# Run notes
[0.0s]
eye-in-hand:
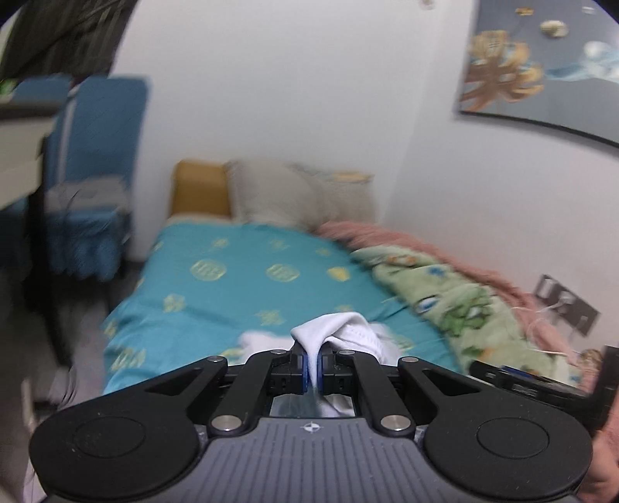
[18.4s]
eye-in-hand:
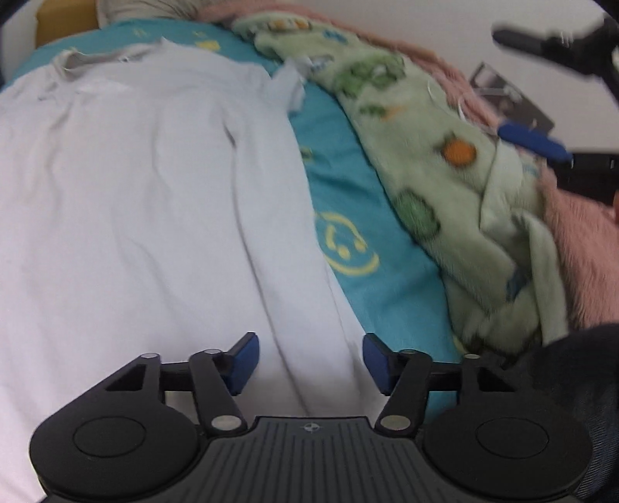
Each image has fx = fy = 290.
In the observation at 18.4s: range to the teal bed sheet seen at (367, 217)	12.7 in
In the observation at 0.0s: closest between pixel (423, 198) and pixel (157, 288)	pixel (157, 288)
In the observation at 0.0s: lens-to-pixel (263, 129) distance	45.1 in
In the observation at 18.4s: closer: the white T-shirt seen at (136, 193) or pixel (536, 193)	the white T-shirt seen at (136, 193)
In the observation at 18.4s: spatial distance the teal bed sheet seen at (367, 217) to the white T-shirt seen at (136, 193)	9.5 in
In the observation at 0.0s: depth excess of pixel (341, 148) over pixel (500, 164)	15.7 in
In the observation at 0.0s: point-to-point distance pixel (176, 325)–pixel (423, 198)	49.1 in
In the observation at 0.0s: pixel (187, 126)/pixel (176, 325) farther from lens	pixel (187, 126)
